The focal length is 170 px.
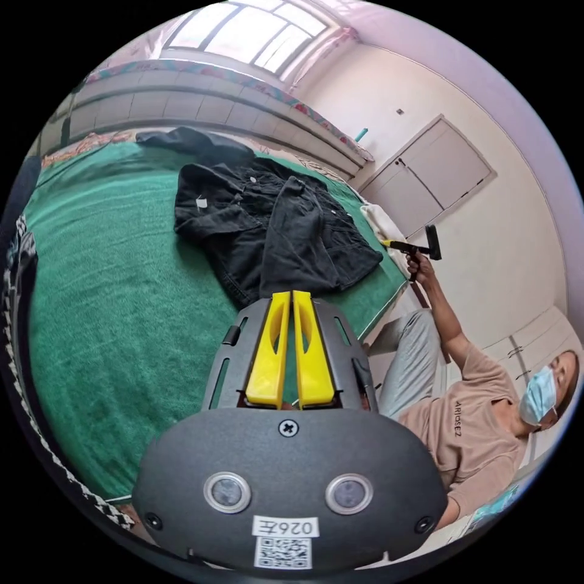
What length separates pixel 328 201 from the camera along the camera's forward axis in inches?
23.93

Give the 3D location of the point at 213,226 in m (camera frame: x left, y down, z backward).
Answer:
(0.127, -0.113, -0.239)

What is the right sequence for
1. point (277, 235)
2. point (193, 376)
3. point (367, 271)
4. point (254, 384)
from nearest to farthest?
point (254, 384), point (193, 376), point (277, 235), point (367, 271)

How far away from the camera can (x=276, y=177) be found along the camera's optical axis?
47.6 cm

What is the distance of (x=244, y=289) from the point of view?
243 mm

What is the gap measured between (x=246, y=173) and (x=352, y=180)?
2466mm

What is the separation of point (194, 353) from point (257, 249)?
19.4 cm

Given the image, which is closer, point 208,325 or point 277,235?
point 208,325

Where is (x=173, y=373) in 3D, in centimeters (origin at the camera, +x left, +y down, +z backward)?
(13.7, 8.5, -15.4)

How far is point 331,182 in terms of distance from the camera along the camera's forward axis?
2.617ft

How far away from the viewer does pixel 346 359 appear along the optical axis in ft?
0.250

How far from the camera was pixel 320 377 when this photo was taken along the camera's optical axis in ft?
0.229

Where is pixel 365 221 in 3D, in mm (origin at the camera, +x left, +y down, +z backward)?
(-383, -410, -819)

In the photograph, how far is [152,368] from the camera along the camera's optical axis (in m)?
0.142

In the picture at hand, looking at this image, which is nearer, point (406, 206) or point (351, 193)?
point (351, 193)

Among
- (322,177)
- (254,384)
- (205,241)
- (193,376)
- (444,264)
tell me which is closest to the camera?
(254,384)

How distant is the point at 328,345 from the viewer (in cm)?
8.3

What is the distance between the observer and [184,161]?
302 millimetres

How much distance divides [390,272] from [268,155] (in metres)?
0.722

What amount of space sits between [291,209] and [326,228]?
0.426ft

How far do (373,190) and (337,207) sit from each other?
6.851 feet

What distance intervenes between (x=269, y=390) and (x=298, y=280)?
25.4 centimetres
